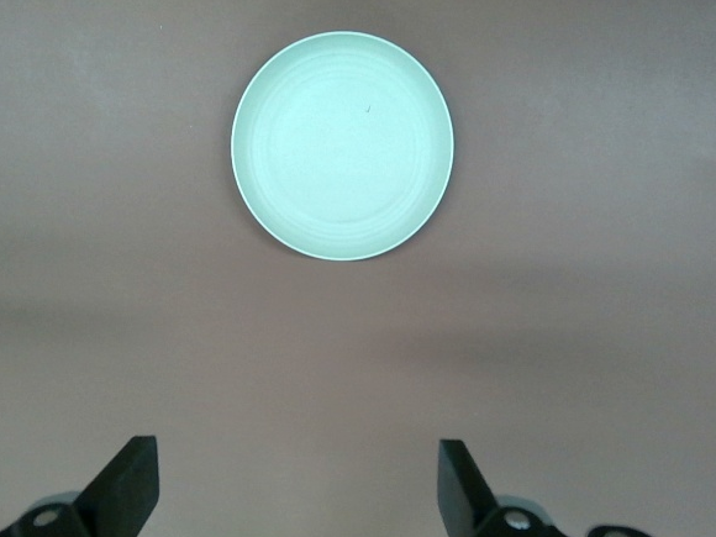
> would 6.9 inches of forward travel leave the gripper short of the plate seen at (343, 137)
yes
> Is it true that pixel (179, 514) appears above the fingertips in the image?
no
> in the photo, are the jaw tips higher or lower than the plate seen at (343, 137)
lower
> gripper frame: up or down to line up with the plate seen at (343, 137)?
up
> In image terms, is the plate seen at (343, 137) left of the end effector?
no
